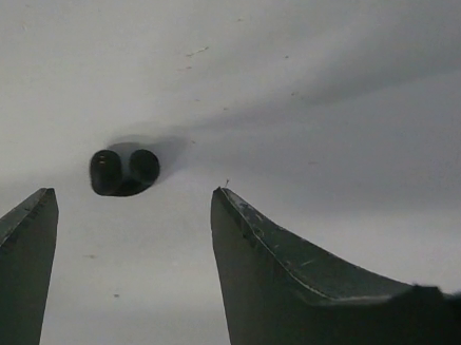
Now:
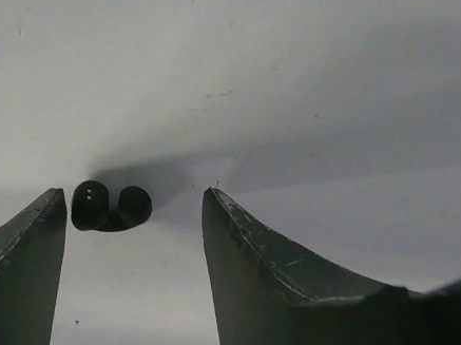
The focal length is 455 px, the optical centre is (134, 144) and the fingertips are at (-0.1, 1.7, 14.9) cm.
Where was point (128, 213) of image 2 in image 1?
[139, 172]
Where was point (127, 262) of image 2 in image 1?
[148, 225]
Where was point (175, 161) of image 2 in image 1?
[174, 122]
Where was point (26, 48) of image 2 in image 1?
[31, 40]
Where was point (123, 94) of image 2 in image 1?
[118, 66]
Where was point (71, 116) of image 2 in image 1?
[78, 94]
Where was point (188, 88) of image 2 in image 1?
[170, 51]
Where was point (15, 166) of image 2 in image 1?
[39, 147]
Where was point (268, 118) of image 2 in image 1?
[246, 67]
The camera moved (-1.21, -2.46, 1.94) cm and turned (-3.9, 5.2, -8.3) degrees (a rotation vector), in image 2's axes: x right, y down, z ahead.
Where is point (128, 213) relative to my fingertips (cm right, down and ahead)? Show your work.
Match in image 1: (139, 172)
Lens distortion: small
Corrected for the turn = (139, 172) rotated by (3.9, -5.2, 8.3) degrees = (96, 139)
Parallax in y = 139 - 213 = -74 px
Pixels from centre = 139 - 144 = -5 px
Depth = (focal length * move down - pixels from centre * move ahead) / parallax = (455 * (-2.46) - (-5) * 1.94) / (-74) = (-1119.3 - (-9.7)) / (-74) = -1109.6 / (-74) = 15.0 cm
Right of the camera = (x - centre x) * depth / focal length = (128 - 134) * 15.0 / 455 = -0.2 cm
Down from the camera = (y - centre y) * depth / focal length = (213 - 144) * 15.0 / 455 = 2.3 cm
Offset = (right, down, depth) - fingertips = (-0.2, 2.3, 15.0) - (-0.1, 1.7, 14.9) = (-0.1, 0.6, 0.1) cm
Between the fingers? yes
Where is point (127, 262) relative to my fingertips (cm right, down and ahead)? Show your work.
Match in image 1: (148, 225)
Lens distortion: small
Corrected for the turn = (148, 225) rotated by (3.9, -5.2, 8.3) degrees = (97, 192)
Parallax in y = 192 - 262 = -70 px
Pixels from centre = 192 - 144 = 48 px
Depth = (focal length * move down - pixels from centre * move ahead) / parallax = (455 * (-2.46) - 48 * 1.94) / (-70) = (-1119.3 - 93.12) / (-70) = -1212.42 / (-70) = 17.3 cm
Right of the camera = (x - centre x) * depth / focal length = (127 - 134) * 17.3 / 455 = -0.3 cm
Down from the camera = (y - centre y) * depth / focal length = (262 - 144) * 17.3 / 455 = 4.5 cm
Offset = (right, down, depth) - fingertips = (-0.3, 4.5, 17.3) - (-0.1, 1.7, 14.9) = (-0.2, 2.8, 2.4) cm
Between the fingers? no
